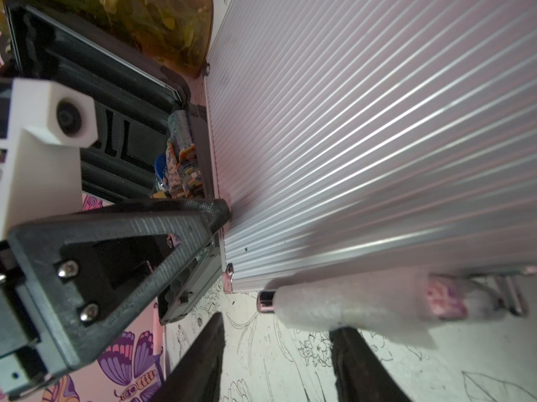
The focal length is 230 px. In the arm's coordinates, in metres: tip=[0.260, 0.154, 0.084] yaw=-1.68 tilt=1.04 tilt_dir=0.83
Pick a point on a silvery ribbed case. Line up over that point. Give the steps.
Silvery ribbed case: pixel (397, 140)
Where the gripper would land: (304, 317)
Gap right in the picture ≈ 0.043 m
Gap up in the picture ≈ 0.066 m
Picture right, in the arm's axes = (cos(yaw), sin(yaw)) = (cos(-1.68), sin(-1.68)) = (-0.109, -0.994)
Picture up, in the arm's axes = (-sin(yaw), cos(yaw)) = (0.994, -0.109)
Move = gap right * picture right + gap up * picture up = 0.043 * (-0.109, -0.994) + 0.066 * (0.994, -0.109) = (0.061, -0.050) m
New position = tip + move = (0.260, 0.154) + (0.061, -0.050) = (0.321, 0.104) m
Distance to move = sqrt(0.061^2 + (-0.050)^2) = 0.079 m
Lined up before the move (within 0.02 m)? 0.079 >= 0.02, so no
